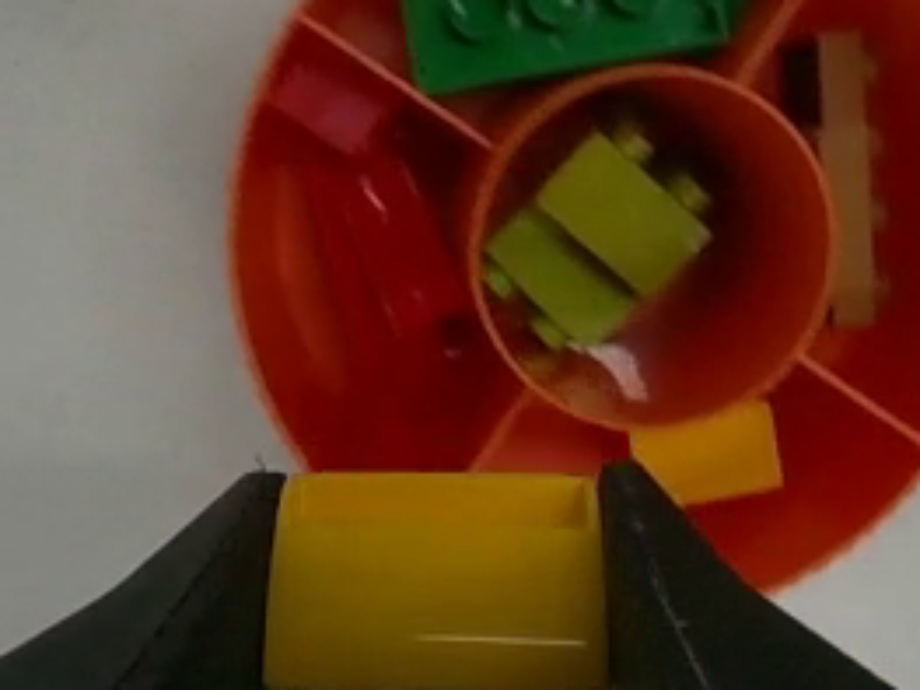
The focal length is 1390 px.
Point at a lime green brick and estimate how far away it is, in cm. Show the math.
Location: (603, 197)
Endpoints: (572, 158), (685, 262)
Apparent size = √((685 - 572)² + (262 - 158)²) = 154 px
Real size ≈ 3.1 cm
Depth = focal length · real size / apparent size = 1390 · 3.1 / 154 = 28.0 cm
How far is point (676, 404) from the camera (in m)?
0.250
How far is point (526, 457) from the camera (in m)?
0.271
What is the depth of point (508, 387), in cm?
26.3
